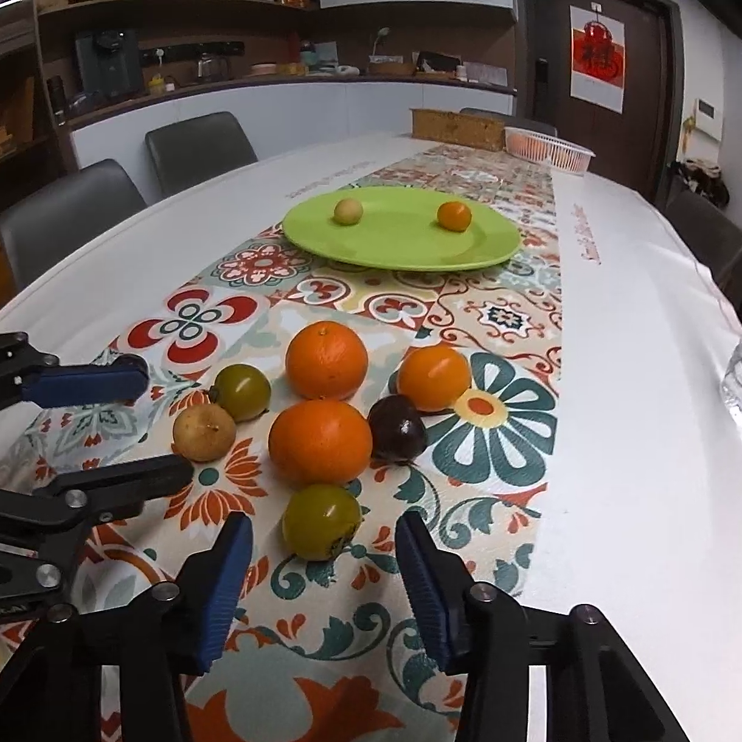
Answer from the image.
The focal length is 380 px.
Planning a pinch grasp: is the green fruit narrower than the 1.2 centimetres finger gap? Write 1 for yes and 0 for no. 0
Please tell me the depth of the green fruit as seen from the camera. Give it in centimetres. 12.0 centimetres, roughly.
